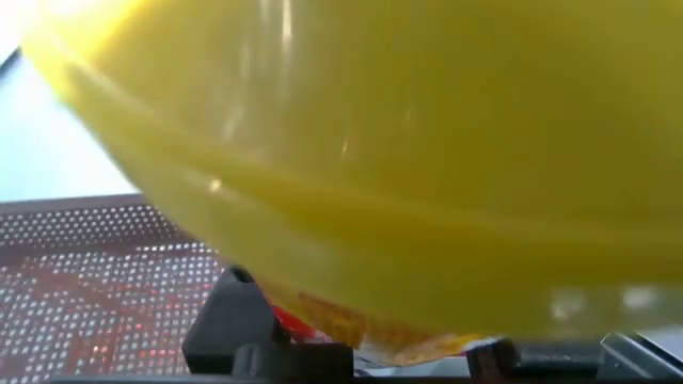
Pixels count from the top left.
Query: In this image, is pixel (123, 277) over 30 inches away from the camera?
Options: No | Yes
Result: No
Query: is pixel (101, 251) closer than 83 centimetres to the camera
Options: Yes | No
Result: Yes
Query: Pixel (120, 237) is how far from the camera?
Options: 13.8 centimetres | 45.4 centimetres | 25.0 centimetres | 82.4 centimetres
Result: 45.4 centimetres
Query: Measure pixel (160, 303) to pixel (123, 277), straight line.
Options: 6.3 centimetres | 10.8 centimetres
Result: 6.3 centimetres
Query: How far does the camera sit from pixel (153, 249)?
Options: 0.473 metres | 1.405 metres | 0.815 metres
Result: 0.473 metres
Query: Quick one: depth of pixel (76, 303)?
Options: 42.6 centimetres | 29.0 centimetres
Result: 42.6 centimetres
